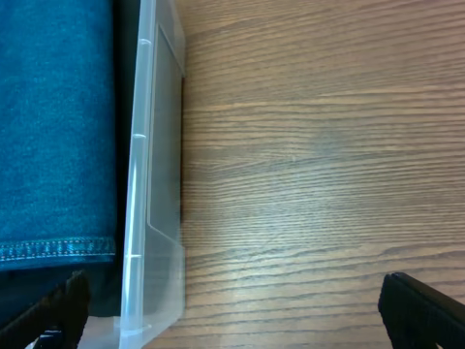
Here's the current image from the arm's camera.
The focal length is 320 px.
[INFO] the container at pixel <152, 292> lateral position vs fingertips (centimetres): 5.5 to the left
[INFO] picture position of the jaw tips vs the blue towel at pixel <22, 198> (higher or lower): lower
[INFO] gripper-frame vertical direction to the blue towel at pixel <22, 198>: down
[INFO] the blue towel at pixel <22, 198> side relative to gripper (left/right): left
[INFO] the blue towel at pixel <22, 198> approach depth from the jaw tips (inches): 4.5
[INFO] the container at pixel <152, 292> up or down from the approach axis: down
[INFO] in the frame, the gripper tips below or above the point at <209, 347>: above
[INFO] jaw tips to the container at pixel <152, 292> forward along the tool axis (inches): 3.3
